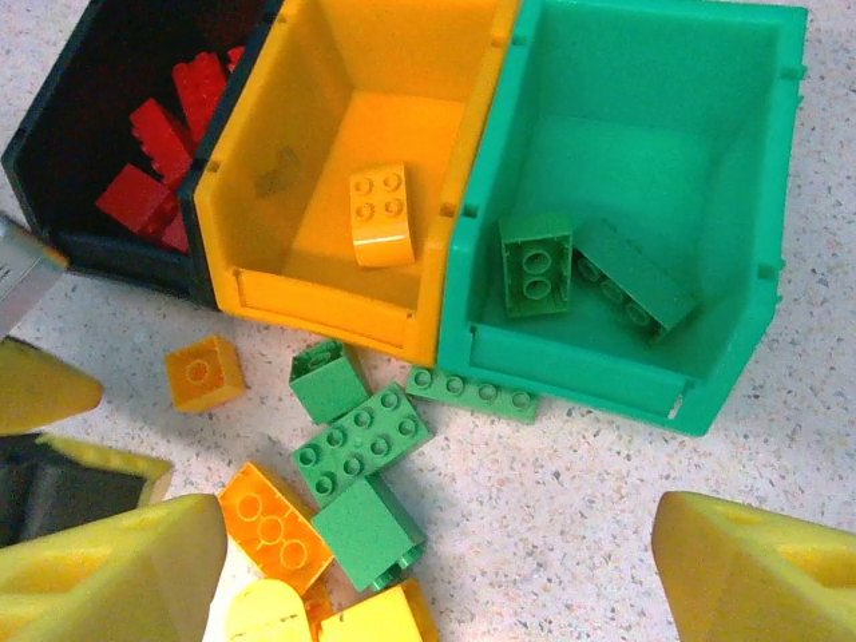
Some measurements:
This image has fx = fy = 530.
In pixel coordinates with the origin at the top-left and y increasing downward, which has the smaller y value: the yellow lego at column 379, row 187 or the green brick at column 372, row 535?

The yellow lego.

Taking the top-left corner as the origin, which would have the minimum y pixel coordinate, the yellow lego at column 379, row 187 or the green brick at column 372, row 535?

The yellow lego.

